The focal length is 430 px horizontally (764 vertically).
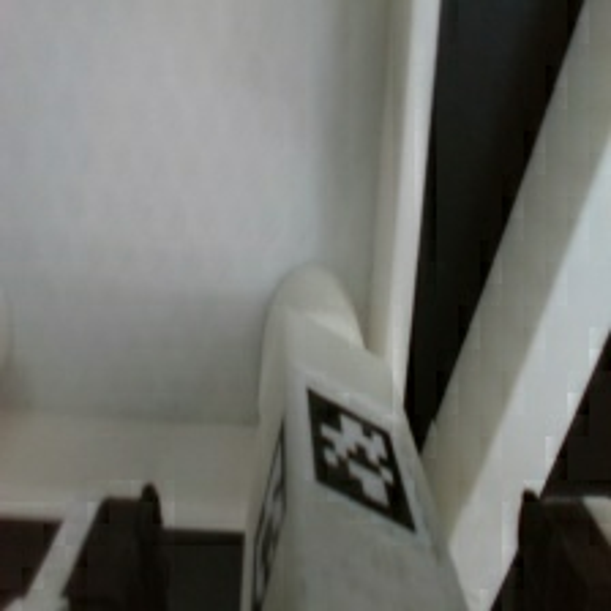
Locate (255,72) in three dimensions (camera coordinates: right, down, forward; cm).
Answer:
(-1.7, -3.9, 13.1)

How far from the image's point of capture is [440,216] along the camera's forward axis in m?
0.146

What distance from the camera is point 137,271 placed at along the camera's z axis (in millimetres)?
141

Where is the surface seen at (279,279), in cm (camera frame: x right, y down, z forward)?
(-1.0, -0.4, 14.5)

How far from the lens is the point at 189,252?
0.141 meters

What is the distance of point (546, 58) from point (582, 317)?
4.8 centimetres

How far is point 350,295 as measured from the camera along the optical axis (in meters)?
0.147

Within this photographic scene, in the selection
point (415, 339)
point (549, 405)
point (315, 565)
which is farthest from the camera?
point (415, 339)

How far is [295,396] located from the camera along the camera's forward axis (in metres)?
0.093

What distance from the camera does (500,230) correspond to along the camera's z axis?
0.485 ft

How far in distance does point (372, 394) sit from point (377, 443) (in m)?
0.012

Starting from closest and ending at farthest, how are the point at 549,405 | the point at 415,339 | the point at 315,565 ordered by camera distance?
the point at 315,565 < the point at 549,405 < the point at 415,339

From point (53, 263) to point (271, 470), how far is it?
0.302ft

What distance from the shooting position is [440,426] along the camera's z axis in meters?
0.157

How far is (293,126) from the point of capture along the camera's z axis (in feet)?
0.443

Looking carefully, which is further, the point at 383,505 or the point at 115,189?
the point at 115,189

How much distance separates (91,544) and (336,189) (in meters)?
0.092

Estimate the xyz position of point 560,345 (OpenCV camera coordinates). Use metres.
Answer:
(0.073, 0.007, 0.125)

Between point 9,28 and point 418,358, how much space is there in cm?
14.2

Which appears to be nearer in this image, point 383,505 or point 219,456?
point 383,505

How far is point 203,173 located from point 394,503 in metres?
0.085

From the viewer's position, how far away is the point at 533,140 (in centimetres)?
14.2

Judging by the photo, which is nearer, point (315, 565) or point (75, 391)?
point (315, 565)
